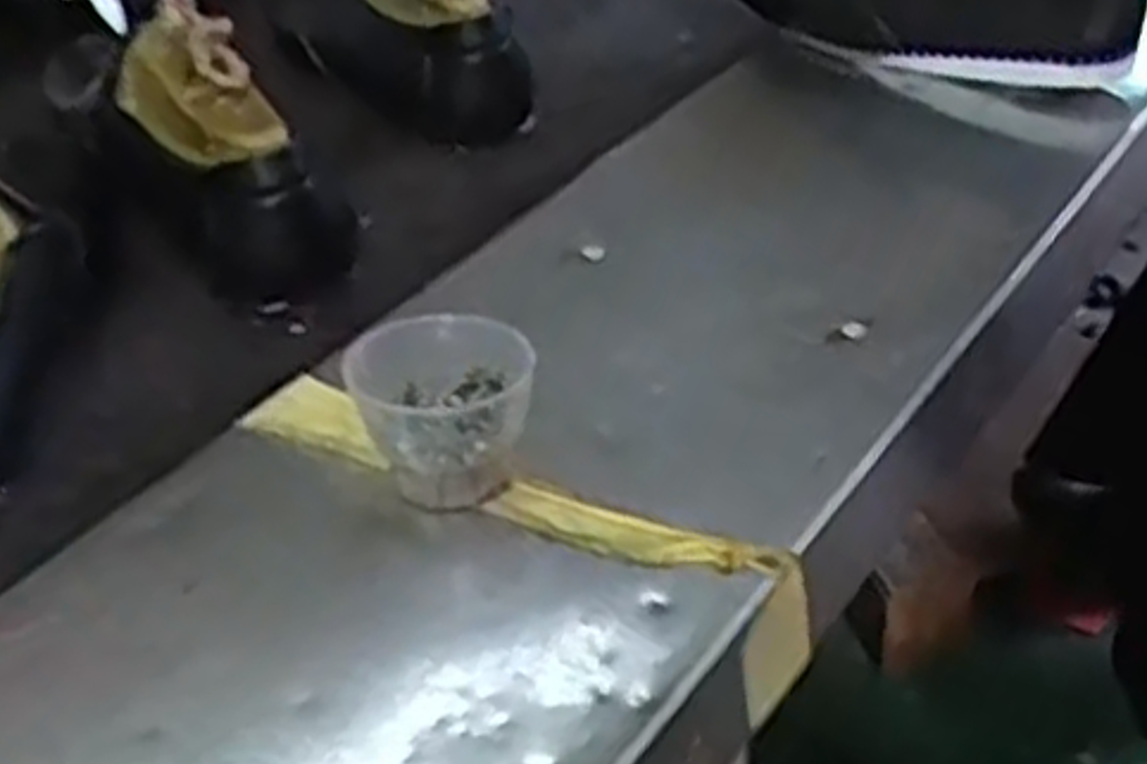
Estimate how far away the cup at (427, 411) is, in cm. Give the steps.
Edges: (438, 313), (438, 511)
Actual size ≈ 7.1 cm
Size in the image = 511 − 313 = 198 px
Focal length ≈ 1560 px
Depth = focal length × actual size ÷ size in the image = 1560 × 7.1 ÷ 198 = 55.9 cm
